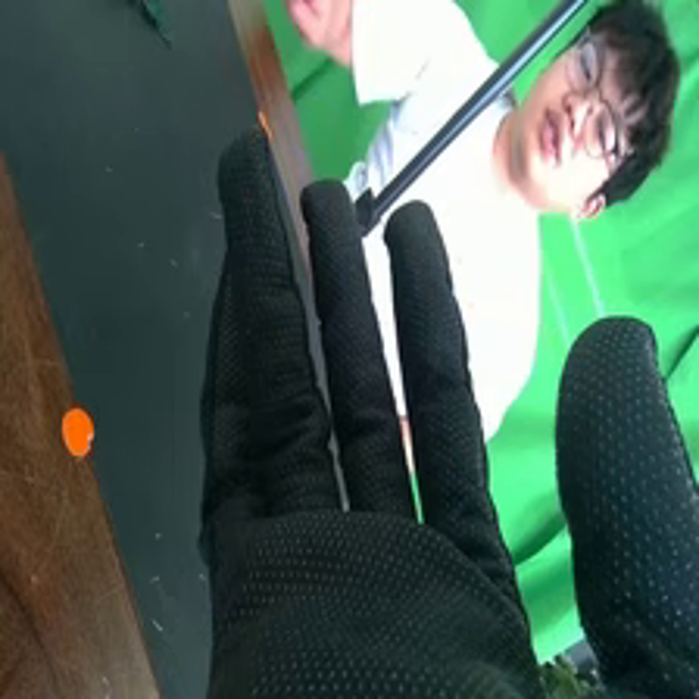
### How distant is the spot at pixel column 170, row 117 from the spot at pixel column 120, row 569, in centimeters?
19.7 centimeters.

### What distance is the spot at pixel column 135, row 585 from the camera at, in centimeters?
16.3 centimeters.

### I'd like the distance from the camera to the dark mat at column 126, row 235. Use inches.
8.2 inches.

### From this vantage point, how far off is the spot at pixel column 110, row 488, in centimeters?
16.4 centimeters.

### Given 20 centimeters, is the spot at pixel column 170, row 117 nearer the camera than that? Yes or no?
No.

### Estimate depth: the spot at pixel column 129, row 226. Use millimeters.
212 millimeters.

